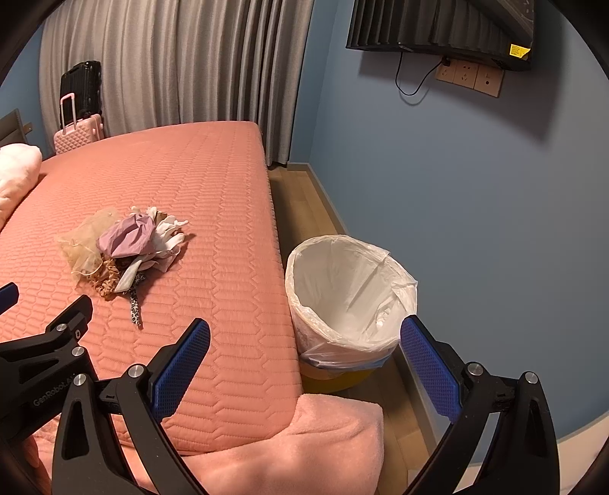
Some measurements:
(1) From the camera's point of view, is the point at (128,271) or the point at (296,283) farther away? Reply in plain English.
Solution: The point at (296,283) is further.
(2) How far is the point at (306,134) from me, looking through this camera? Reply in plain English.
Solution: It's about 169.1 cm away.
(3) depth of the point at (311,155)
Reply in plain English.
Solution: Approximately 176.4 cm.
